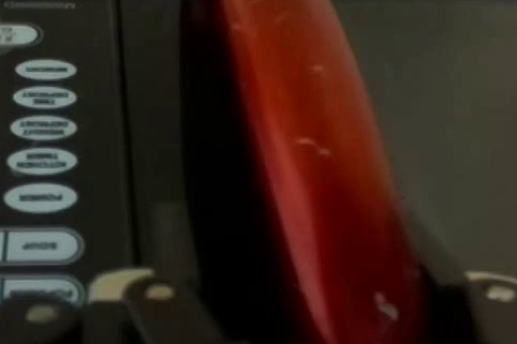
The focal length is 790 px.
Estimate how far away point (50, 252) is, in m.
0.181
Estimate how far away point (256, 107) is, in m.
0.155
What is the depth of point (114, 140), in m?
0.205
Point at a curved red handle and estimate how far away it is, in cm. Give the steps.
Location: (306, 125)
Endpoints: (258, 172), (380, 137)
Size in the image = sqrt((380 - 258)^2 + (172 - 137)^2) = 127 px
Real size: about 2.4 cm
Distance = focal length * real size / size in the image = 790 * 2.4 / 127 = 14.9 cm
